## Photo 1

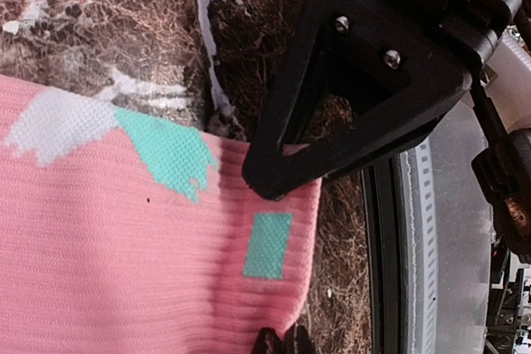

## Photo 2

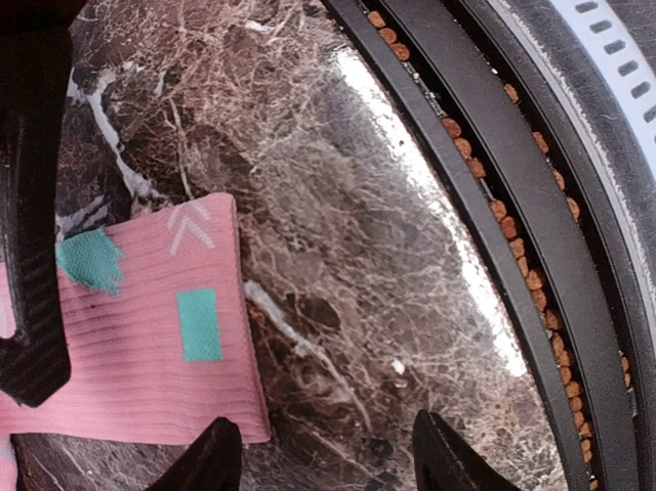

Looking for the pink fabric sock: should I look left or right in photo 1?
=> left
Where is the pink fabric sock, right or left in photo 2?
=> left
